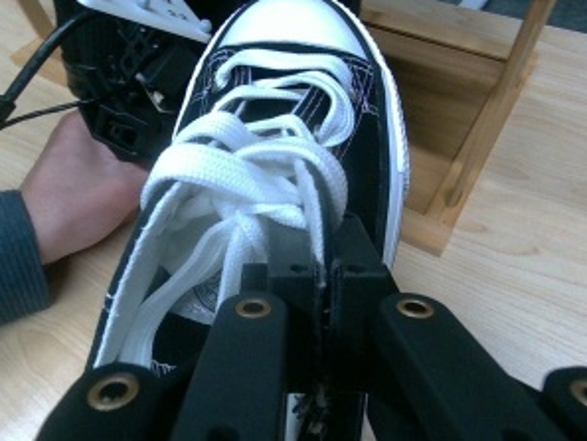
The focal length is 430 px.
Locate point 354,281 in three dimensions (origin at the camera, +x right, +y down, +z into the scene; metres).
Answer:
(0.011, 0.011, 0.079)

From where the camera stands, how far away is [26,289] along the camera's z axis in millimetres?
248

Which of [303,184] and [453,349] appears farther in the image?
[303,184]

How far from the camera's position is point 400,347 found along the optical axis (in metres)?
0.07

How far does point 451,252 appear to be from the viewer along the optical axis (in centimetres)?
29.3

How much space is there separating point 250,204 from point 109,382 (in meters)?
0.06

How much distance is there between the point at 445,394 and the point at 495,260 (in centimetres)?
25.8

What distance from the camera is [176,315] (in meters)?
0.13

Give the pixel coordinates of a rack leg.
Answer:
(481, 123)

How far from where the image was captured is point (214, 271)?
0.381 ft

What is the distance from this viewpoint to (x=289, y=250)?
0.315 feet

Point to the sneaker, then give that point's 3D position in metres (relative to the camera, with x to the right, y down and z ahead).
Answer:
(293,113), at (0.000, -0.033, 0.134)

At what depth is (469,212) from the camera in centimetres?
30.9

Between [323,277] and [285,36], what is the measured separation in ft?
0.33

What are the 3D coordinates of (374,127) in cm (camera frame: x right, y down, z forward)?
(2.6, -3.0, 13.9)

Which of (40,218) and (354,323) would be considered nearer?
(354,323)

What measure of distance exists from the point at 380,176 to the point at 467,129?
242mm

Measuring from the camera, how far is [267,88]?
0.14 m
